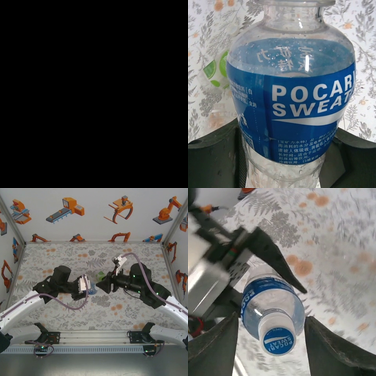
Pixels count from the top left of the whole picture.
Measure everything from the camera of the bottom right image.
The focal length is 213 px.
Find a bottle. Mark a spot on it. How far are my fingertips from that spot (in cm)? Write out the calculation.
Where the fingertips would meet: at (271, 319), depth ≈ 14.9 cm
Bottle: at (271, 303), depth ≈ 19.9 cm
Ahead = object depth − fingertip depth = 19.9 − 14.9 = 5.0 cm
Right of the fingertips ≈ 0.0 cm
Down from the fingertips ≈ -0.9 cm
Distance = √(ahead² + right² + down²) = √(5.0² + 0.0² + (-0.9)²) = 5.1 cm
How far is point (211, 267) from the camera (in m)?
0.143
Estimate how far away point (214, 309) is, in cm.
21.2
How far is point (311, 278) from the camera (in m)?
0.516
